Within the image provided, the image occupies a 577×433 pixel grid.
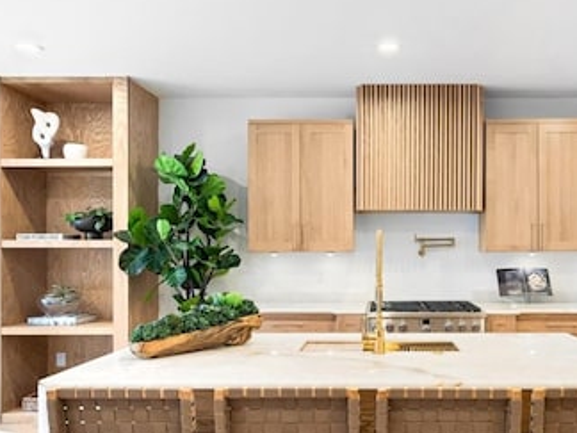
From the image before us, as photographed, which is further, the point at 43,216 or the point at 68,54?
the point at 43,216

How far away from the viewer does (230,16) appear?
3421mm

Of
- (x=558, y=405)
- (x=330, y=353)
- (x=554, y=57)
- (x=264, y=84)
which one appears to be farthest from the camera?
(x=264, y=84)

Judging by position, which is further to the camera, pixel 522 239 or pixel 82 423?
pixel 522 239

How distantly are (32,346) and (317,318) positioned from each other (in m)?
2.47

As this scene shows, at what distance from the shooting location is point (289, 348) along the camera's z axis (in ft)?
7.92

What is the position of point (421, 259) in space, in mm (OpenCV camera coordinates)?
(1174, 375, 4860)

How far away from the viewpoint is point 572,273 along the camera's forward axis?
4.64 metres

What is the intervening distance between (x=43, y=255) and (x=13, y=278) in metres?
0.42

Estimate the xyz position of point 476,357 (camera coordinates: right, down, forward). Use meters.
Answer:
(0.72, 0.54, 2.06)

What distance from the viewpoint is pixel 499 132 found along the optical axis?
446cm

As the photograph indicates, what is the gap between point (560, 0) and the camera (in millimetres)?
2903

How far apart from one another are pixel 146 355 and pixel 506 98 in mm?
3876

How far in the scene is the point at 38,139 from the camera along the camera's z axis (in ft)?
16.3

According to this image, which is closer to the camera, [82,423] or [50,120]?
[82,423]

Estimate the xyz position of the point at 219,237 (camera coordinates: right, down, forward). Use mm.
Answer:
(-516, 178, 4656)

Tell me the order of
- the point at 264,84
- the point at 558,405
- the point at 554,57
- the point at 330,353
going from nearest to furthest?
the point at 558,405, the point at 330,353, the point at 554,57, the point at 264,84

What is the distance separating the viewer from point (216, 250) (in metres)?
4.59

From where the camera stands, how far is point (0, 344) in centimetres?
471

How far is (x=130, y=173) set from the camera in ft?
15.5

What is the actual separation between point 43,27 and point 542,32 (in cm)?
299

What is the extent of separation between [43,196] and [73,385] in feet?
12.5

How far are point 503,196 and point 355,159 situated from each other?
4.09 ft
